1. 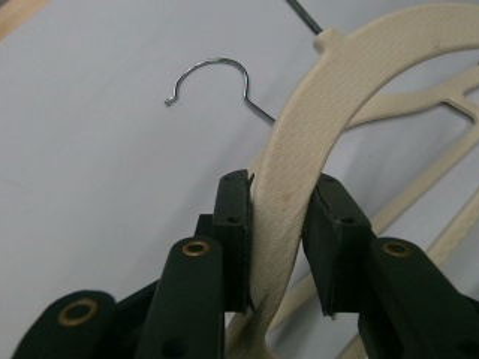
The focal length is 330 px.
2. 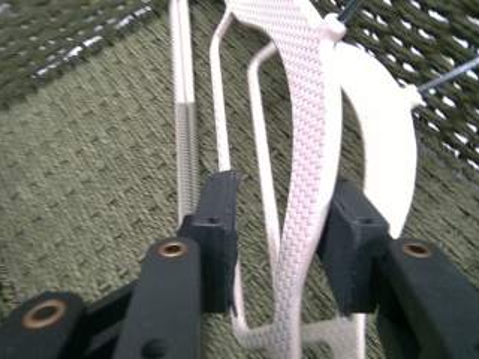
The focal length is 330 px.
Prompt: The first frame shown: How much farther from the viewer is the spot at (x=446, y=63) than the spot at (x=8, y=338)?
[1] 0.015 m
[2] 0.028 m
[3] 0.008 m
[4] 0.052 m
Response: [2]

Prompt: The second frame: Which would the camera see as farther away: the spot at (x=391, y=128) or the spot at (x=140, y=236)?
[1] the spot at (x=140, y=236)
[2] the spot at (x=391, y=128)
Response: [1]

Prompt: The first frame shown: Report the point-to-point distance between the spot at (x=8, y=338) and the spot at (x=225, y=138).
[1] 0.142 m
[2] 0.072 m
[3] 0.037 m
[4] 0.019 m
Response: [1]

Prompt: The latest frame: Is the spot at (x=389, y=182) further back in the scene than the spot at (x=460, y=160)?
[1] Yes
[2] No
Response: [2]

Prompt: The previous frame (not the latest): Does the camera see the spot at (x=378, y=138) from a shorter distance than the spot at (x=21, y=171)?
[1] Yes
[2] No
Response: [1]

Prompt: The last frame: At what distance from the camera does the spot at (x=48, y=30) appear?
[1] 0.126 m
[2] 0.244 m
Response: [2]

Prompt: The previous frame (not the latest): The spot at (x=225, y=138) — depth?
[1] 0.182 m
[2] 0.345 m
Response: [1]

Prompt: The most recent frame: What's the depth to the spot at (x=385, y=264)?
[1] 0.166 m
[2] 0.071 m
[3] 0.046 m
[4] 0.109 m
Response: [2]

